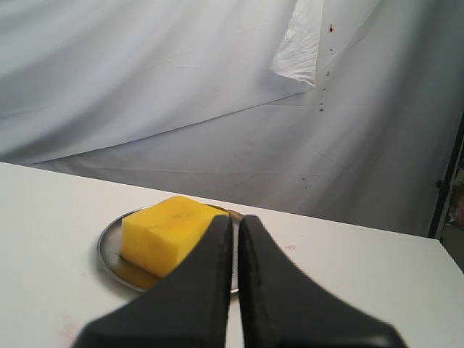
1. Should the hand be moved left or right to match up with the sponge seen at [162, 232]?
left
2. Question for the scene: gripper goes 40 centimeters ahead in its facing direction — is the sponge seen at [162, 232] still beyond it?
no
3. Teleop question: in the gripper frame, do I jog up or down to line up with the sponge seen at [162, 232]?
down
